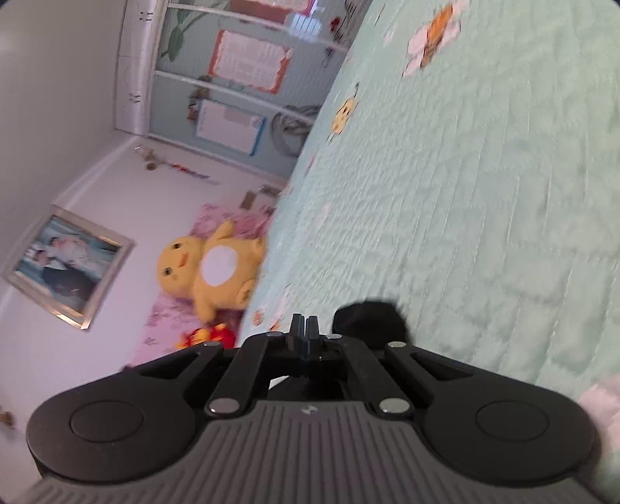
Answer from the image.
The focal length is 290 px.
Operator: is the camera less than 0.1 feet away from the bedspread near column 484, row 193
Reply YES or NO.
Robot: NO.
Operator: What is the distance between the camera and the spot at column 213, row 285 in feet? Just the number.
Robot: 4.5
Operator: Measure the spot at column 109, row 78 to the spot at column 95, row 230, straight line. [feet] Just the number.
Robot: 4.9
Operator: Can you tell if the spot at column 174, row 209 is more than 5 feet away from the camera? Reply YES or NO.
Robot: YES.
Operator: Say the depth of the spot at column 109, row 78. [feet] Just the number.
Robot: 5.8
